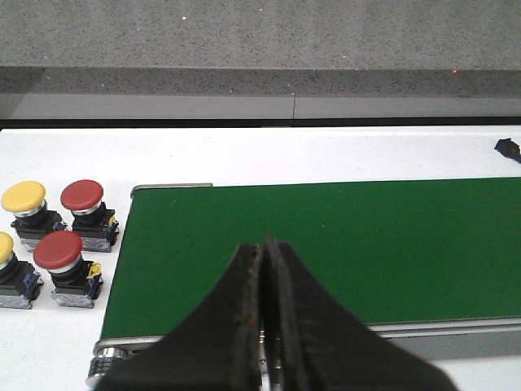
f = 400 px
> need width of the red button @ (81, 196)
3.8 cm
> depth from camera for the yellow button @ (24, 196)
37.3 cm
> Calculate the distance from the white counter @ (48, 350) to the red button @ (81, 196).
13.4 cm
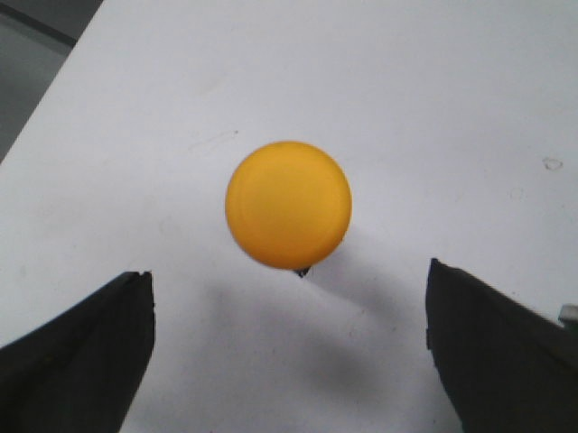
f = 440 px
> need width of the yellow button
3.9 cm
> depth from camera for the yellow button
13.2 cm
